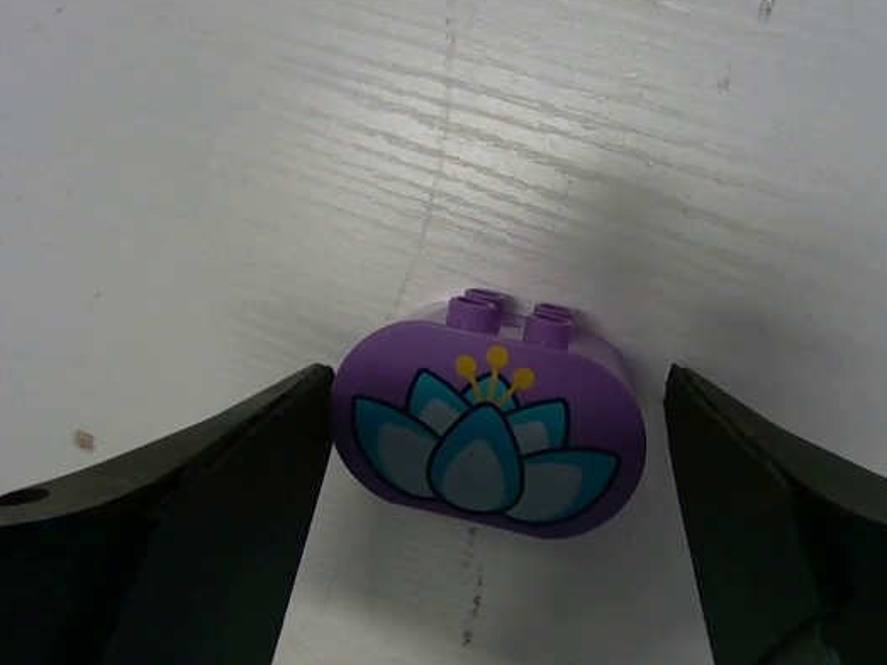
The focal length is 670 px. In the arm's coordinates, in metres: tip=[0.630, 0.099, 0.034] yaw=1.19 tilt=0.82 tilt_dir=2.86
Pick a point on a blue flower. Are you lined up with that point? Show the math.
Blue flower: pixel (487, 453)
Where the gripper would land, going straight down: (499, 384)
Error right in the image ≈ 0.001 m
Error up in the image ≈ -0.009 m
Image right, in the arm's axes = (cos(yaw), sin(yaw)) = (cos(1.19), sin(1.19)) = (0.372, 0.928)
Image up, in the arm's axes = (-sin(yaw), cos(yaw)) = (-0.928, 0.372)
Move = error right · image right + error up · image up = 0.001 · (0.372, 0.928) + (-0.009) · (-0.928, 0.372) = (0.009, -0.002) m
New position = tip + move = (0.630, 0.099) + (0.009, -0.002) = (0.639, 0.097) m
Length of the move = √(0.009² + (-0.002)²) = 0.009 m
Lined up (within 0.02 m)? 0.009 < 0.02, so yes
